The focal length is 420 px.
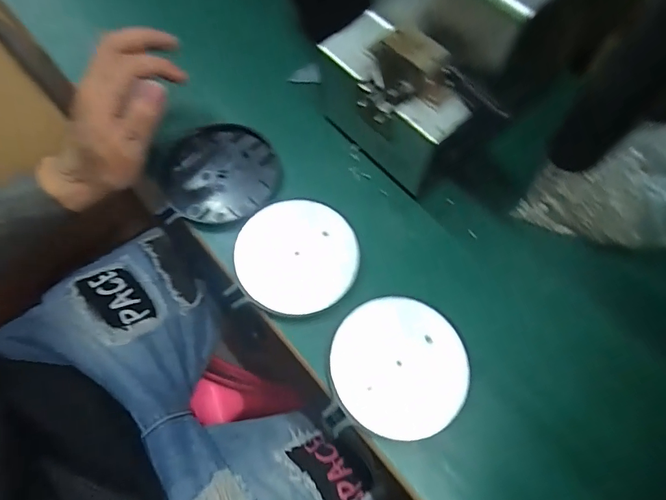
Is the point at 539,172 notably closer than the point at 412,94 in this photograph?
No

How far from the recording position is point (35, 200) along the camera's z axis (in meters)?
0.336

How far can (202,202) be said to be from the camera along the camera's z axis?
0.365 meters

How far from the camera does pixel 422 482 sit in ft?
0.933

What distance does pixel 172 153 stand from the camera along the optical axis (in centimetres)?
38.6

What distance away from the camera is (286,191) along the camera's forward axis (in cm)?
35.8

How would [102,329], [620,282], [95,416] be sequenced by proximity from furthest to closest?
1. [102,329]
2. [95,416]
3. [620,282]

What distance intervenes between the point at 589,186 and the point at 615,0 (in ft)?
0.410

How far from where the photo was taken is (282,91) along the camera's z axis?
0.433 metres

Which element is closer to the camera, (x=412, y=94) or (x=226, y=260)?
(x=412, y=94)

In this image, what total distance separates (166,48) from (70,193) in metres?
0.145

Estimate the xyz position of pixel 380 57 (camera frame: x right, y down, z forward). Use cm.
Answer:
(3.4, -13.8, 30.0)

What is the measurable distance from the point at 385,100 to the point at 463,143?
0.068m

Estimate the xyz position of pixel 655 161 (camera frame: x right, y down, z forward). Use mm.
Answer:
(234, -64, 304)

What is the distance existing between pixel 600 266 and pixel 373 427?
0.223 m

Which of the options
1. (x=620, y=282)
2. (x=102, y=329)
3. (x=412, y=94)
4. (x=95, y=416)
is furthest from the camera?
(x=102, y=329)

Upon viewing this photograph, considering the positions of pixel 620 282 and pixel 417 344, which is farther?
pixel 620 282

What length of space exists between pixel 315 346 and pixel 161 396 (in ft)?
0.757

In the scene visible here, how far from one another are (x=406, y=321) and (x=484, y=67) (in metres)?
0.180

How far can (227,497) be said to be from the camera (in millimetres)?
397

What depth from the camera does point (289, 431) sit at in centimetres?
47.6

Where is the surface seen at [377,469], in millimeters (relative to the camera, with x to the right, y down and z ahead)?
(50, 246, 470)

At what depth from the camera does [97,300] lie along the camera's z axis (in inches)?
18.52
